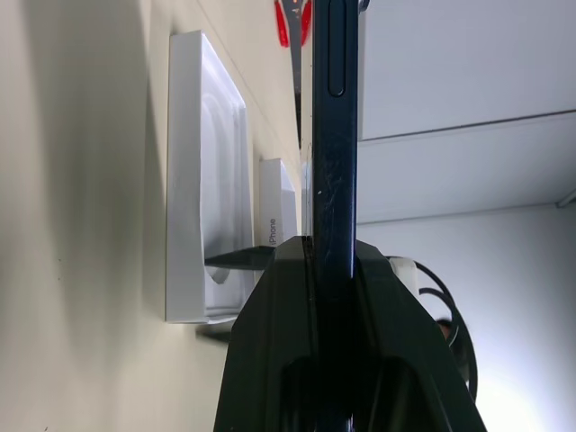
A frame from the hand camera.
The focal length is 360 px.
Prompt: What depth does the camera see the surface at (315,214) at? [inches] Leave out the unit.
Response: 2.9

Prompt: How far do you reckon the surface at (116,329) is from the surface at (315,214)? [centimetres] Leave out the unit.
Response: 13.0

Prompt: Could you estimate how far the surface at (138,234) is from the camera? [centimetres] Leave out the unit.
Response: 17.9

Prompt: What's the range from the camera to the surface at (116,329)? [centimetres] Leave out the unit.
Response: 15.7

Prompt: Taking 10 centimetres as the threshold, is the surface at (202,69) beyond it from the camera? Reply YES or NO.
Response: YES

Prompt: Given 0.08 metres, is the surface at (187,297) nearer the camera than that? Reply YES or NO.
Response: NO

